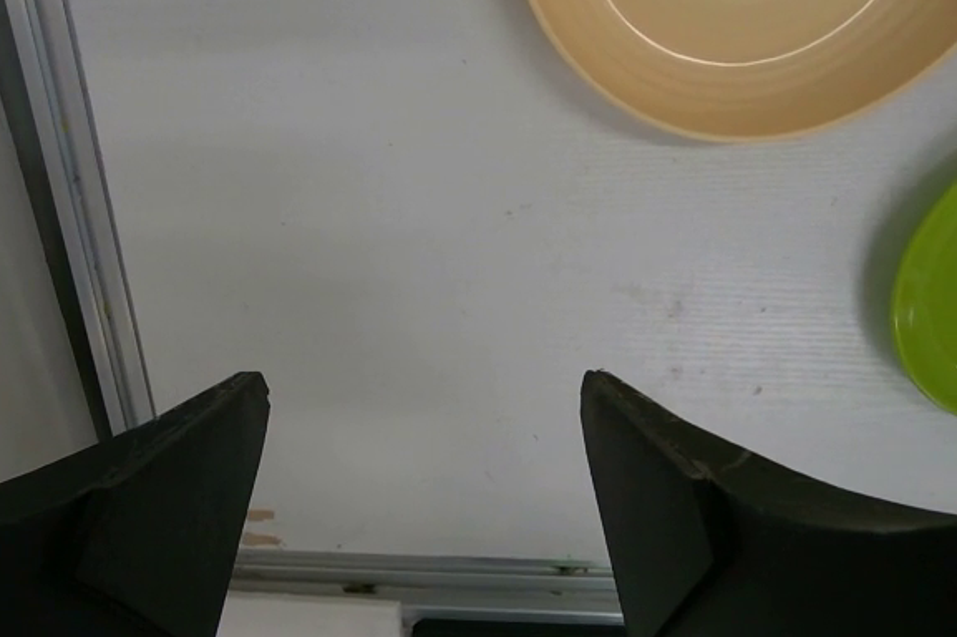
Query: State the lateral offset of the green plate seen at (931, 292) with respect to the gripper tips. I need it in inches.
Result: Should be 9.1 inches right.
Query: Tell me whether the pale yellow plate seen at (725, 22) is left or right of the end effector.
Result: Hmm, right.
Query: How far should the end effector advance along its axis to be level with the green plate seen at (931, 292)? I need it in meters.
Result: 0.112 meters forward.
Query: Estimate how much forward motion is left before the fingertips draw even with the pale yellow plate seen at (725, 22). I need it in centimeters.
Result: 17.8 centimeters along the approach axis.
